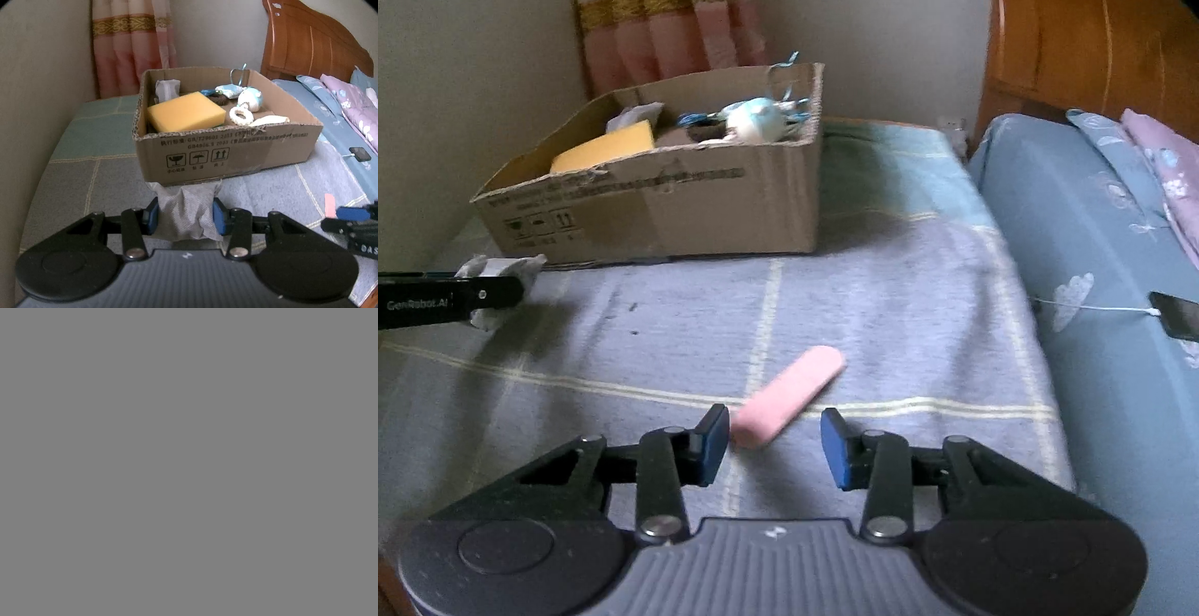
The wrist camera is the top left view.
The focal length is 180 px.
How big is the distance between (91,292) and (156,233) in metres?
0.098

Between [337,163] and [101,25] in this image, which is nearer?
[337,163]

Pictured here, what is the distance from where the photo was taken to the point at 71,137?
0.281m

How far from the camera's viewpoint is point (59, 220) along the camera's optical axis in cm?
16.7

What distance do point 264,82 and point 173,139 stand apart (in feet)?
0.937

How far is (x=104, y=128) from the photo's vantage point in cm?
29.6

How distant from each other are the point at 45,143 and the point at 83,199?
162 millimetres

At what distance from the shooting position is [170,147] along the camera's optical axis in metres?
0.170

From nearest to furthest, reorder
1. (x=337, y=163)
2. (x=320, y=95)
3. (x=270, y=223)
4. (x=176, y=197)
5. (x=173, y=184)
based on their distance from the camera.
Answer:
(x=270, y=223), (x=176, y=197), (x=173, y=184), (x=337, y=163), (x=320, y=95)

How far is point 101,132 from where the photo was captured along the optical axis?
0.289 metres

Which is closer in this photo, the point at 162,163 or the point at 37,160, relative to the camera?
the point at 162,163

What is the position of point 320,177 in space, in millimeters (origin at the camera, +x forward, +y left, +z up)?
(226, -217, -30)

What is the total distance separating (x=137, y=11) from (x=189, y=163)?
59.4 centimetres

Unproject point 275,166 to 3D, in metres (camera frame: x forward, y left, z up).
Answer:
(0.240, -0.133, -0.010)

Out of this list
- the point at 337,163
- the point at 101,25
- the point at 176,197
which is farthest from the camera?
the point at 101,25

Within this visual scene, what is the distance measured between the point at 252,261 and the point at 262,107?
33.9 cm

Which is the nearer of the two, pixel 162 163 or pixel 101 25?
pixel 162 163

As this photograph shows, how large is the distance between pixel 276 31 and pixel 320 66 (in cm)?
47.4

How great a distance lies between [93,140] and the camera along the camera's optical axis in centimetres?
27.5

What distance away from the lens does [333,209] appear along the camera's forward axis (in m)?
0.182

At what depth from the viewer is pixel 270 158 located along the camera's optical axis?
215 mm

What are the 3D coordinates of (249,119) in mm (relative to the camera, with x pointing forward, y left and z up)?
(275, -105, 66)

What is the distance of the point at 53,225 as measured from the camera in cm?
15.9
